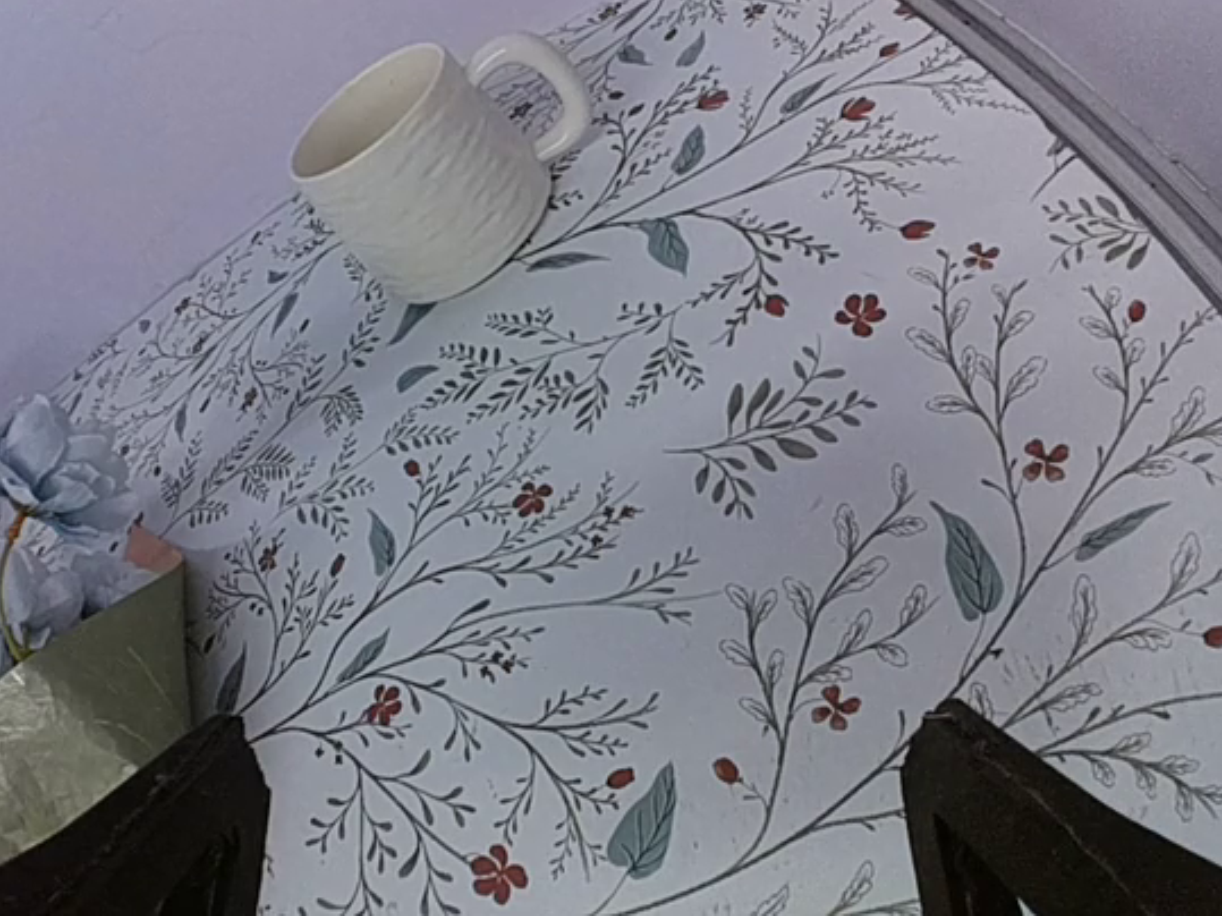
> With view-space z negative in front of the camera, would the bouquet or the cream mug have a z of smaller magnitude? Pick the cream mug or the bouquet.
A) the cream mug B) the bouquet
B
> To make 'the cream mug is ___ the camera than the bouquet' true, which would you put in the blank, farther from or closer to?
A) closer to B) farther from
B
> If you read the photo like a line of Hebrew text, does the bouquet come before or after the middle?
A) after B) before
A
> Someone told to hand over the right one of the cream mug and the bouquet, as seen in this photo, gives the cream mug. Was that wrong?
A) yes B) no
B
